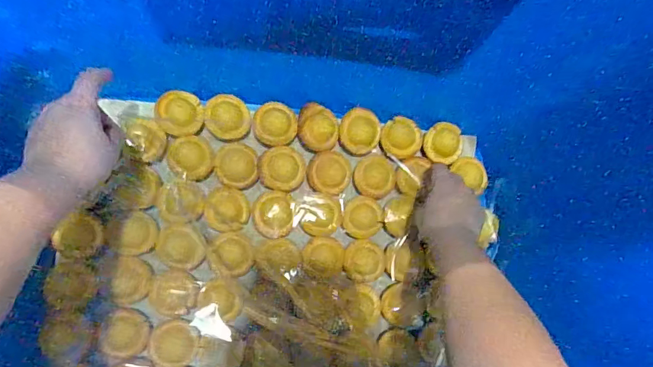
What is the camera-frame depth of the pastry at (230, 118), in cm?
61.0
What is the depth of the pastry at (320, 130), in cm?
61.9
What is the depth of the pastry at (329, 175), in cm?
62.8
